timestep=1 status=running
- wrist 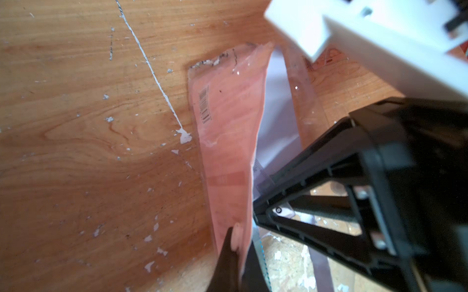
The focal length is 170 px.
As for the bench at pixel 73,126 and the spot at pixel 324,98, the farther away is the spot at pixel 324,98.
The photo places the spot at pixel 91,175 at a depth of 0.122 metres.
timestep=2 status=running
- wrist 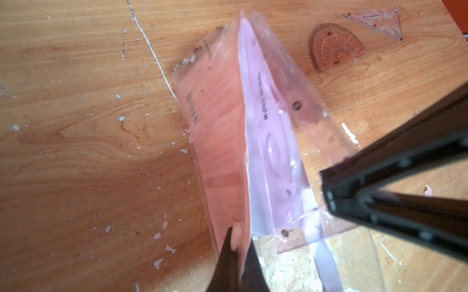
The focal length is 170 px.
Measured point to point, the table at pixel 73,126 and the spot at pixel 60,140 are 0.012 metres apart.
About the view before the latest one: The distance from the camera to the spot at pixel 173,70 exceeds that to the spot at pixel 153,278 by 0.035 metres.
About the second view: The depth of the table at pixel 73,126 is 0.127 metres.
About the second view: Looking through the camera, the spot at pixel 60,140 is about 0.123 metres away.
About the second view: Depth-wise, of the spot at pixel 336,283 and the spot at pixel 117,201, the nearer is the spot at pixel 117,201.
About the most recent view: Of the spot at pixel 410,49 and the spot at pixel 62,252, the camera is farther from the spot at pixel 410,49.
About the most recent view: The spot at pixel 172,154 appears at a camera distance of 0.139 metres.
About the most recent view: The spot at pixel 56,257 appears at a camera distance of 0.110 metres.
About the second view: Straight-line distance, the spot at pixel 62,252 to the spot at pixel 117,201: 0.039 metres.
